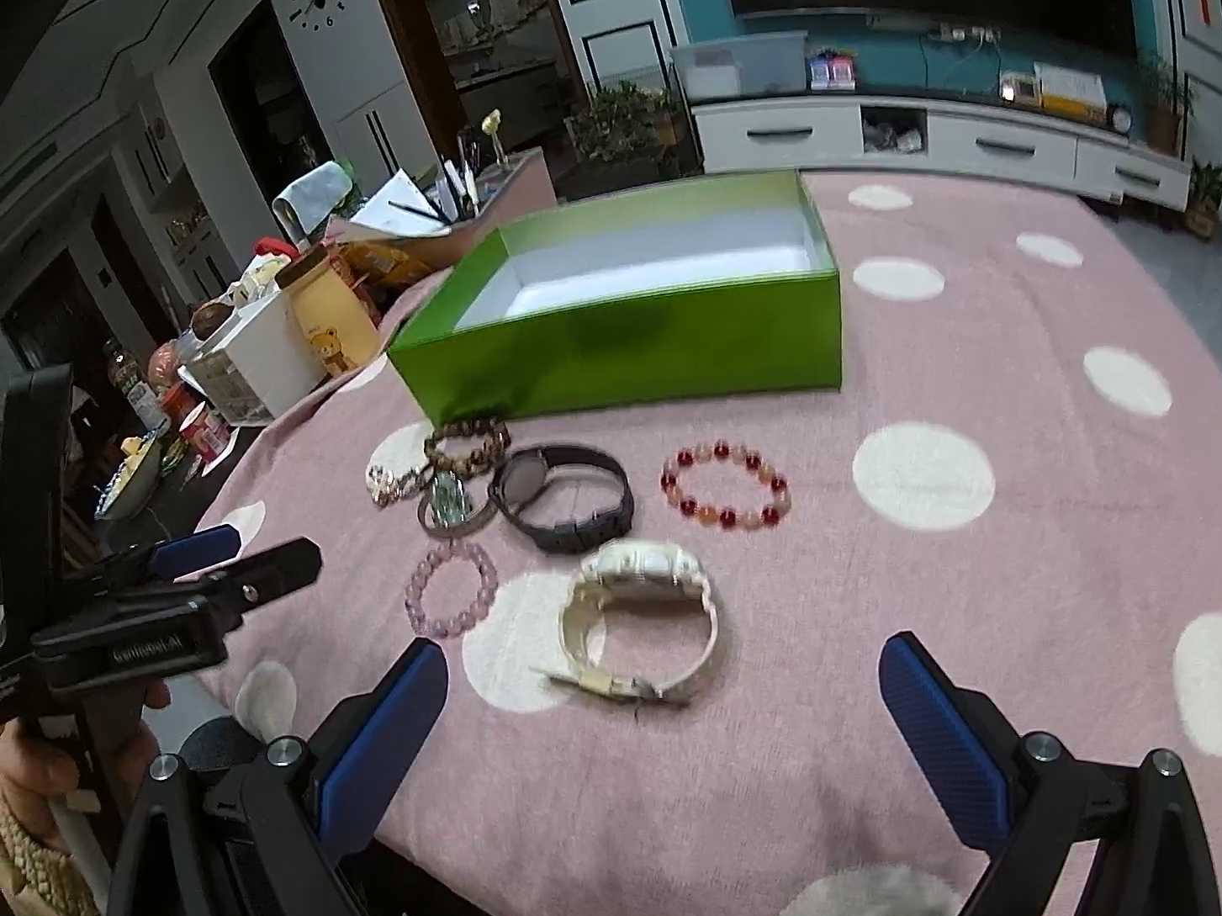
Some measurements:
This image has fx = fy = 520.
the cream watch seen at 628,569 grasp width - 6 centimetres
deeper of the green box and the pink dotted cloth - the green box
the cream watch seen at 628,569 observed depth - 19 centimetres
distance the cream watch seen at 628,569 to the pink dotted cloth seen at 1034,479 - 20 centimetres
